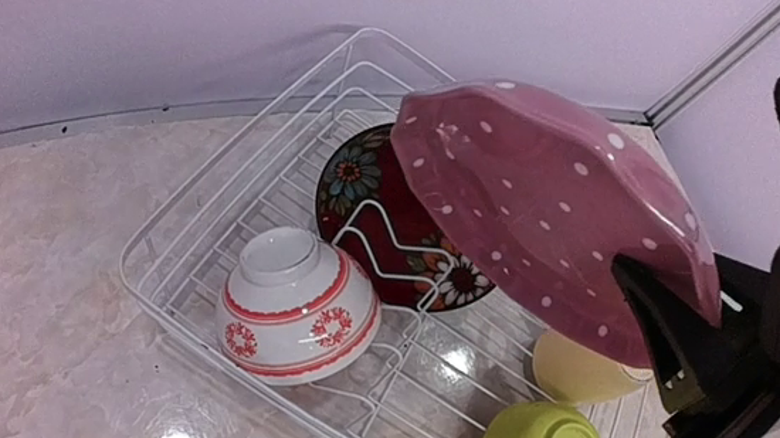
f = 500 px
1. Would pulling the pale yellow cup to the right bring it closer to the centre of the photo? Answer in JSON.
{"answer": "no"}
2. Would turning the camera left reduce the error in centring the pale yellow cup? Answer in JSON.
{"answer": "no"}
